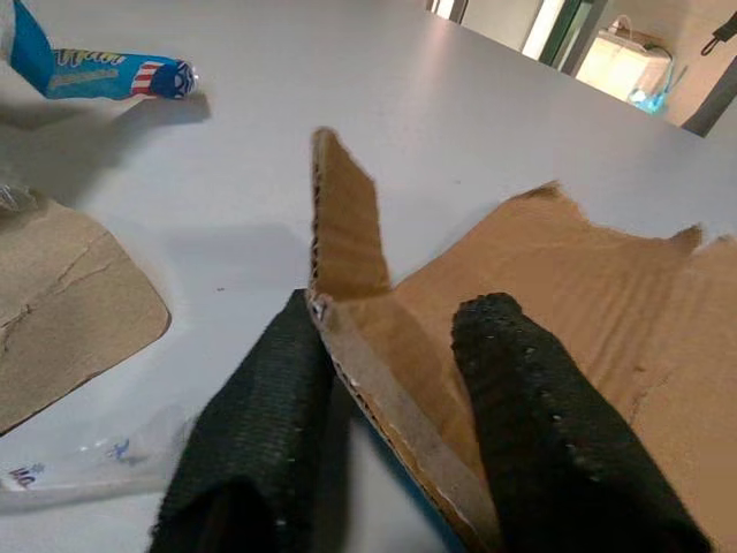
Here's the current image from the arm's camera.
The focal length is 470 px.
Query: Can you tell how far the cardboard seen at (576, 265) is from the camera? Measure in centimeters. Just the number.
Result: 17.5
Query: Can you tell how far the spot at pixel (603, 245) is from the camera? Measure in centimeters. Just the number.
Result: 19.0
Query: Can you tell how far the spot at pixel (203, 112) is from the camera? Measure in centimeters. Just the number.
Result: 21.5
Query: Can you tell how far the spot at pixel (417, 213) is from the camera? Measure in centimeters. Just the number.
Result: 18.5
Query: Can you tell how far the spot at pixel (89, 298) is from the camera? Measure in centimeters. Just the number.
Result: 11.8
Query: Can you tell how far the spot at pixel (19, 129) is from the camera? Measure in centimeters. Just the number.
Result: 17.5
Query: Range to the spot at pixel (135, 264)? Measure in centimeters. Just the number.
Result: 13.1
